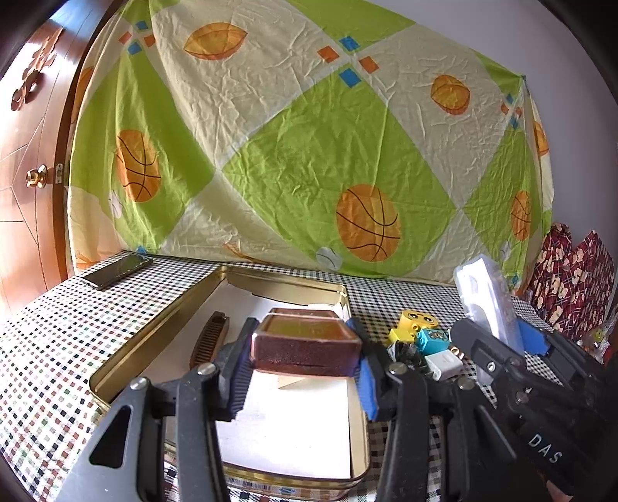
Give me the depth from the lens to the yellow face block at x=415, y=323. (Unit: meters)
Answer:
Approximately 0.308 metres.
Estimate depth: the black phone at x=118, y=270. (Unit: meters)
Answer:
Estimated at 0.354 metres.
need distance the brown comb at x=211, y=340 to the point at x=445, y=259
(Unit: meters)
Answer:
Straight line: 0.547 metres.
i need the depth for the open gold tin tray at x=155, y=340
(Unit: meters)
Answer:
Somewhere near 0.193 metres.
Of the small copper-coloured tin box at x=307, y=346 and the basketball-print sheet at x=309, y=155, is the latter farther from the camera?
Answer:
yes
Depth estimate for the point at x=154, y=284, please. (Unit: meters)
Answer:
Around 0.354 metres.
